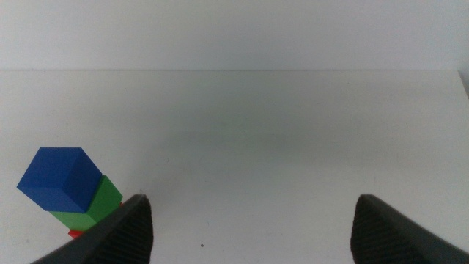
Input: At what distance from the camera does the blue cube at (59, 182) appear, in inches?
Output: Roughly 12.8 inches.
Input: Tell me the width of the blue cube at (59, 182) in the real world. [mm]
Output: Roughly 71 millimeters.
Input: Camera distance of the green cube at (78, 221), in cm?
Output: Roughly 37.5 centimeters.
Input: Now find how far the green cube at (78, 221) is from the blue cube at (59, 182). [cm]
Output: Roughly 7.0 centimeters.
